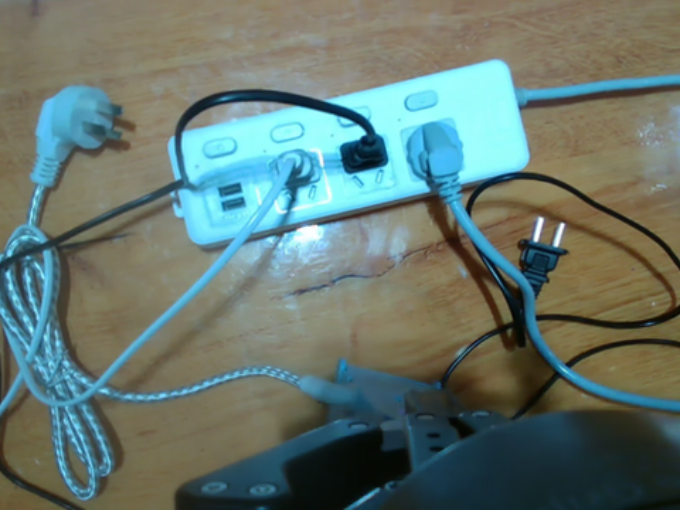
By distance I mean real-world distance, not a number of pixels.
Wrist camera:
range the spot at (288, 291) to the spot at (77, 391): 145 mm
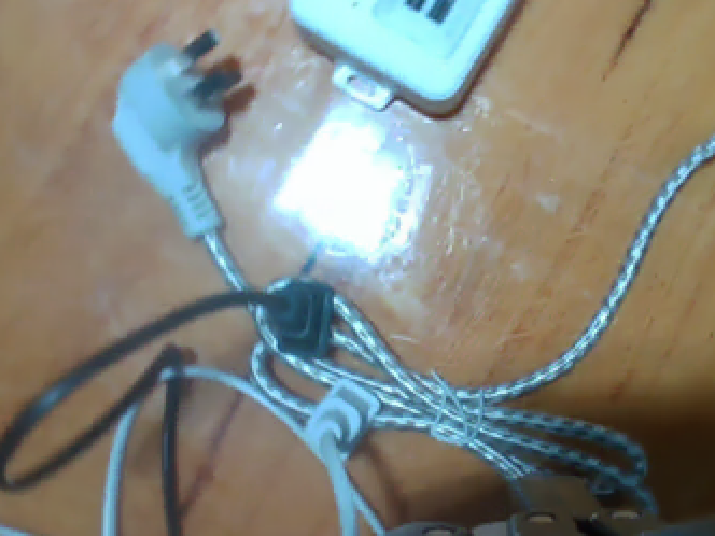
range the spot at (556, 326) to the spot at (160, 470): 163 mm
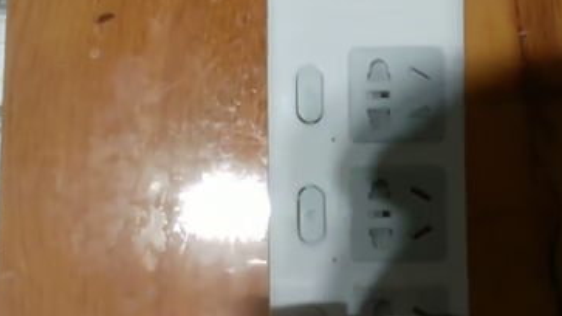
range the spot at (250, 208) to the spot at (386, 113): 67 mm
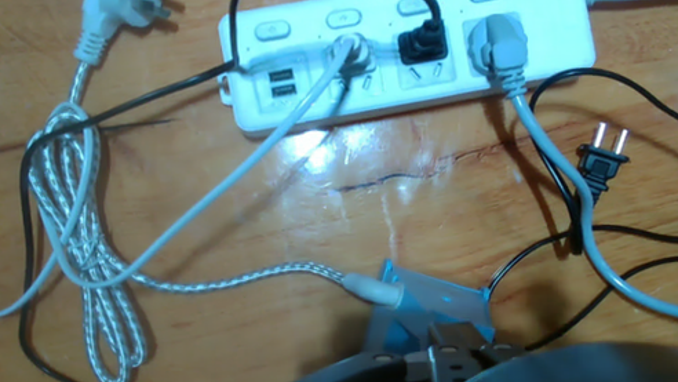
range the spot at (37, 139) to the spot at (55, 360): 135 mm
